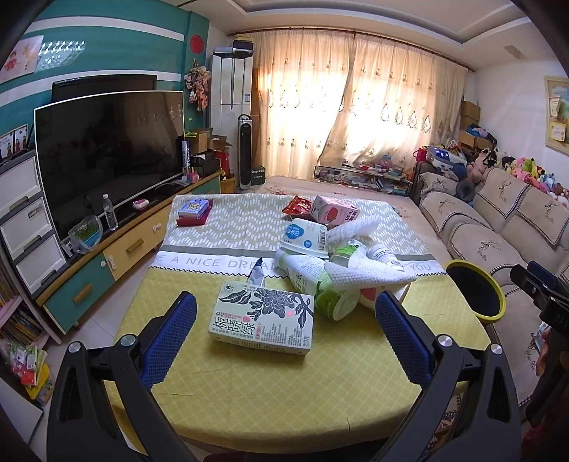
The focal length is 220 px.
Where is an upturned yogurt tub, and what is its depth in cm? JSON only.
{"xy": [304, 237], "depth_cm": 34.7}
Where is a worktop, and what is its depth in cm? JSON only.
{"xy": [320, 384], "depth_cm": 20.0}
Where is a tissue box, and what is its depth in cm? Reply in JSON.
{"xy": [265, 321], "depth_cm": 23.4}
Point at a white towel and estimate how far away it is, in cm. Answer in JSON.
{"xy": [369, 273], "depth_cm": 24.6}
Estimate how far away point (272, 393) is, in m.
0.190
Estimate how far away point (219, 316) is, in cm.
23.2
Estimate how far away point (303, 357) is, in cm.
23.3
